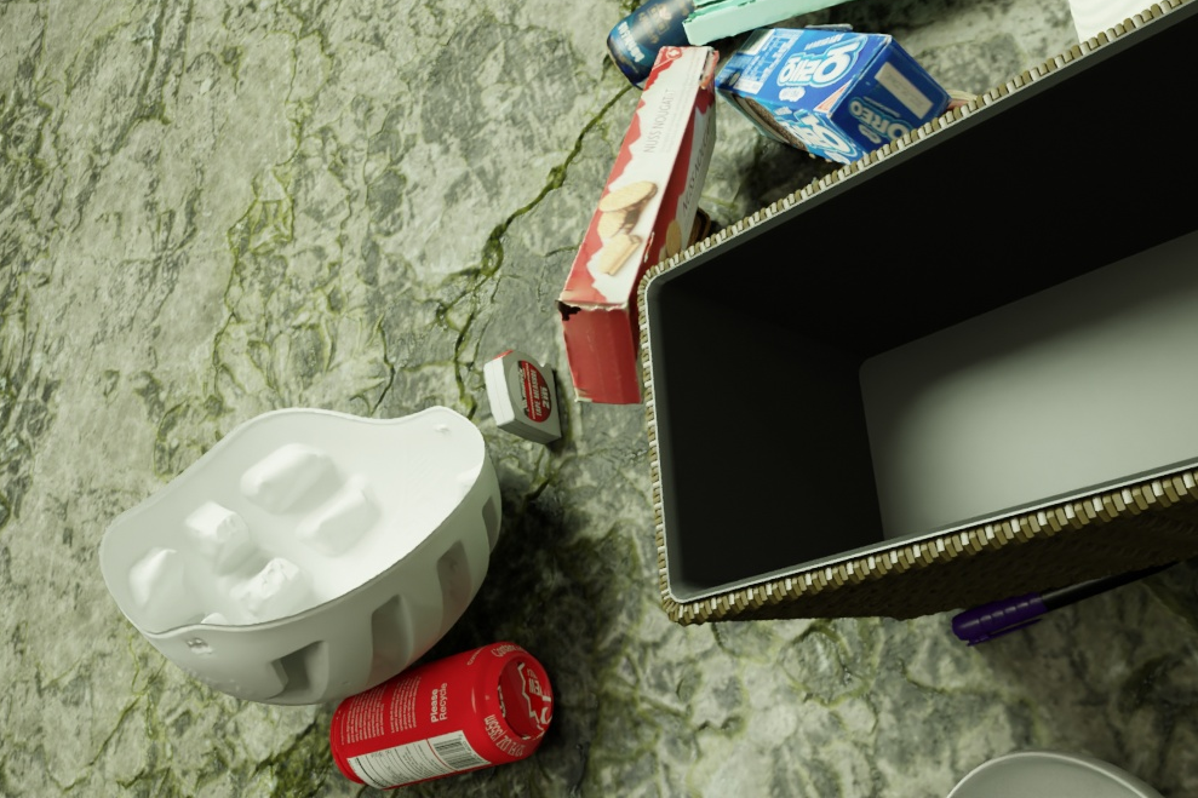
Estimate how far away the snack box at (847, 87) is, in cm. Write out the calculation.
Opposite edges: (718, 94), (950, 94)
Real size ≈ 14.3 cm
Size in pixels = 950 − 718 = 232 px
Focal length ≈ 1110 px
Depth = focal length × real size / size in pixels = 1110 × 14.3 / 232 = 68.4 cm
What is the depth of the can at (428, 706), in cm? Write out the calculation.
Opposite edges: (332, 753), (552, 687)
Real size ≈ 15.2 cm
Size in pixels = √((552 − 332)² + (753 − 687)²) = 230 px
Depth = focal length × real size / size in pixels = 1110 × 15.2 / 230 = 73.4 cm
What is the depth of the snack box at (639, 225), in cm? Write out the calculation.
Opposite edges: (697, 47), (585, 401)
Real size ≈ 22.3 cm
Size in pixels = √((697 − 585)² + (401 − 47)²) = 371 px
Depth = focal length × real size / size in pixels = 1110 × 22.3 / 371 = 66.7 cm
